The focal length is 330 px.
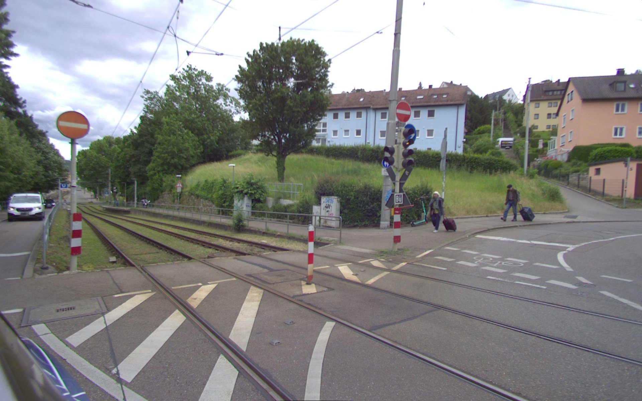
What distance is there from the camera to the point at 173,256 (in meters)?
10.3

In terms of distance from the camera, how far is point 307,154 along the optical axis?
4679cm

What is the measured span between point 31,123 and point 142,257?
5580 cm

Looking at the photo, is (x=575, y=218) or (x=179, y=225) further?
(x=179, y=225)

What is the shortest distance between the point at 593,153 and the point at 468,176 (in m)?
13.2

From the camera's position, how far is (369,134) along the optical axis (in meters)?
51.8

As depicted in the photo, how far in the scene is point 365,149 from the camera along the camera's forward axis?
39.5m

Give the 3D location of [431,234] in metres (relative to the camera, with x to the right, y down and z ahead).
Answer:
(4.39, 1.29, 12.71)

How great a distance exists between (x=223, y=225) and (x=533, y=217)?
16.3 m

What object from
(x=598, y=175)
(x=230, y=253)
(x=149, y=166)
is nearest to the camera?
(x=230, y=253)

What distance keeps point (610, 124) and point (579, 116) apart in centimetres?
322

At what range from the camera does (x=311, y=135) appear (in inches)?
1209

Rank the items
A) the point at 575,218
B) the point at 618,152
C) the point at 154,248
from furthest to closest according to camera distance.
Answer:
1. the point at 618,152
2. the point at 575,218
3. the point at 154,248

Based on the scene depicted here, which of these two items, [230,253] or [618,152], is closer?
[230,253]

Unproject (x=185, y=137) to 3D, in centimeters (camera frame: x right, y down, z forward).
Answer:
(-2012, -925, 5153)

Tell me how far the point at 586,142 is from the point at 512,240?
40.2 m

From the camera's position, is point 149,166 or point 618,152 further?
point 149,166

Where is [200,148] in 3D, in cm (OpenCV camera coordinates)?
(-1945, -833, 5599)

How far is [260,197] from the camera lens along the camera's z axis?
23565mm

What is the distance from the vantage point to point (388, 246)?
1069cm

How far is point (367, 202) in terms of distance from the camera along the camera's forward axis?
49.8 feet

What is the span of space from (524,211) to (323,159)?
2842 centimetres

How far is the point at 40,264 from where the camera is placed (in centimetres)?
789
